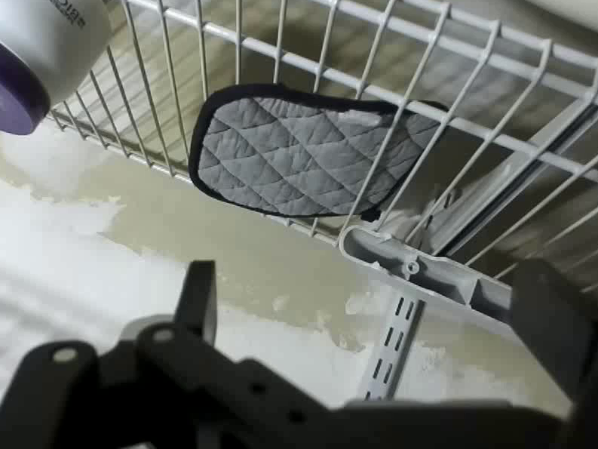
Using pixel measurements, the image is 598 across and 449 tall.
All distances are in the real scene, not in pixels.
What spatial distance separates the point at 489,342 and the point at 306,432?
20.46 inches

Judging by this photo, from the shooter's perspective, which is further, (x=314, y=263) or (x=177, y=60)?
(x=314, y=263)

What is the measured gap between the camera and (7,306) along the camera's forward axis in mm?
524

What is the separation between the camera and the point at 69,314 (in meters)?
0.526

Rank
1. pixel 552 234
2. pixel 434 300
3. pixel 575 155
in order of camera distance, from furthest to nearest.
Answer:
pixel 434 300 > pixel 552 234 > pixel 575 155

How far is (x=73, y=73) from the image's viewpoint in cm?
32.8

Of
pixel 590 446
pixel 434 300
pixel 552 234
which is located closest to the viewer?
pixel 590 446

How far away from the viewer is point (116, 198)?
55.2 centimetres

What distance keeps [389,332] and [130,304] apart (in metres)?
0.253

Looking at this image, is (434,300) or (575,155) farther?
(434,300)

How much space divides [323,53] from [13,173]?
0.402m

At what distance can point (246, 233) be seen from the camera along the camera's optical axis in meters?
0.557

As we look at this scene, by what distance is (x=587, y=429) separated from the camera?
8.3 centimetres

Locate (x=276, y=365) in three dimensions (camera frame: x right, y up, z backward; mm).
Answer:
(-23, -136, -537)

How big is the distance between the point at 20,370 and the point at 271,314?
448 mm

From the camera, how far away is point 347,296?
0.555 m

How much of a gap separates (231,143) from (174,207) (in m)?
0.217

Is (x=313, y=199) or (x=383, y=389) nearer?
(x=313, y=199)

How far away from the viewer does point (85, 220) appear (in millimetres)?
546

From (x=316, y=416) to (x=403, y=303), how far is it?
479 mm

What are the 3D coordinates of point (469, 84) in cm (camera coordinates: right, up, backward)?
(8.3, 6.9, -27.6)

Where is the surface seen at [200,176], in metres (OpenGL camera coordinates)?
(-0.072, 0.035, -0.398)

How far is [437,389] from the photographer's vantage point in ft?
1.791
